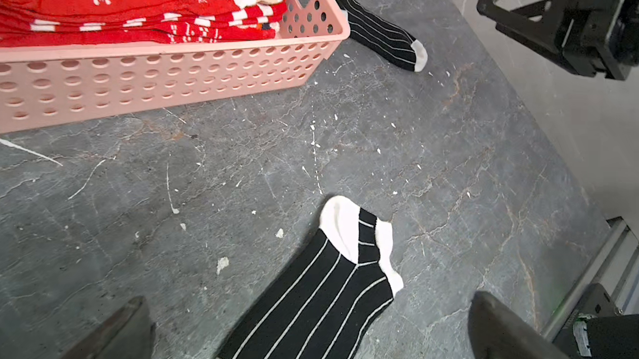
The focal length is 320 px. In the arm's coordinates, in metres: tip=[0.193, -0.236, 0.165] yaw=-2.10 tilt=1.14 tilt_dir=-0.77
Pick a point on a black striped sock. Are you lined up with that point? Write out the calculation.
Black striped sock: at (290, 348)
Spot straight below the gripper: (203, 350)
Error right in the picture ≈ 0.058 m
Error up in the picture ≈ 0.002 m
Picture right, in the arm's axes = (cos(yaw), sin(yaw)) = (cos(-2.10), sin(-2.10)) = (-0.505, -0.863)
Picture up, in the arm's axes = (-sin(yaw), cos(yaw)) = (0.863, -0.505)
Move = error right × picture right + error up × picture up = 0.058 × (-0.505, -0.863) + 0.002 × (0.863, -0.505) = (-0.028, -0.051) m
Goal = tip + move = (0.193, -0.236) + (-0.028, -0.051) = (0.165, -0.287) m
Length of the move = √((-0.028)² + (-0.051)²) = 0.058 m
Lined up (within 0.02 m)? 0.058 ≥ 0.02, so no
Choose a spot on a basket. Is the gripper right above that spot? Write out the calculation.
Basket: at (0, 90)
Spot straight below the gripper: (203, 350)
Error right in the picture ≈ -0.143 m
Error up in the picture ≈ 0.109 m
Picture right, in the arm's axes = (cos(yaw), sin(yaw)) = (cos(-2.10), sin(-2.10)) = (-0.505, -0.863)
Picture up, in the arm's axes = (-sin(yaw), cos(yaw)) = (0.863, -0.505)
Move = error right × picture right + error up × picture up = -0.143 × (-0.505, -0.863) + 0.109 × (0.863, -0.505) = (0.166, 0.068) m
Goal = tip + move = (0.193, -0.236) + (0.166, 0.068) = (0.359, -0.168) m
Length of the move = √(0.166² + 0.068²) = 0.179 m
Lined up (within 0.02 m)? 0.179 ≥ 0.02, so no
